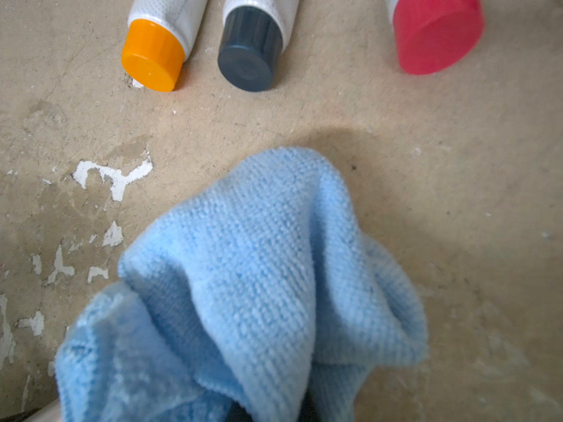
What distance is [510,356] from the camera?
9.0cm

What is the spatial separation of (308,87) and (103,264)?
0.486 feet

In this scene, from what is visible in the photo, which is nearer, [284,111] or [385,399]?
[385,399]

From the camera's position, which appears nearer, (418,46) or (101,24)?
(418,46)

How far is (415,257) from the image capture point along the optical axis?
101 mm

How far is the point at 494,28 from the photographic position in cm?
10.6

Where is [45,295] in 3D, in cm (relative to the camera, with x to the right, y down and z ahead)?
(-15.0, 5.0, 14.1)

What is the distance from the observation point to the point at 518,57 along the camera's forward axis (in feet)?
0.34

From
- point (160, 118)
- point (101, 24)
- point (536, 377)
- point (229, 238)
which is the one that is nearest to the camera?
point (229, 238)

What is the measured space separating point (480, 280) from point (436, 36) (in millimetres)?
87

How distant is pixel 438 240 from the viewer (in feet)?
0.33

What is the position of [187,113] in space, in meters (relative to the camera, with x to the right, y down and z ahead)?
(-0.055, -0.053, 0.135)

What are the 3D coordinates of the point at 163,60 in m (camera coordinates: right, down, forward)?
(-0.061, -0.072, 0.117)

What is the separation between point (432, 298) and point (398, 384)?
0.113 feet

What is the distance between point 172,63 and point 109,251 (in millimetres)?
106

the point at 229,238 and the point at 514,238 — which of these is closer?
the point at 229,238

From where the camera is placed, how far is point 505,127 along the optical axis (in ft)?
0.33

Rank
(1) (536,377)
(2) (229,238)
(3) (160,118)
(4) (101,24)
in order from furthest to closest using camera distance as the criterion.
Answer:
1. (4) (101,24)
2. (3) (160,118)
3. (1) (536,377)
4. (2) (229,238)

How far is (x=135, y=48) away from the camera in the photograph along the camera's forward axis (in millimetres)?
112

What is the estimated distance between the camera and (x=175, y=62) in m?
0.12

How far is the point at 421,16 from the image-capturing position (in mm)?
86

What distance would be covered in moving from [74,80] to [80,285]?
5.31 inches
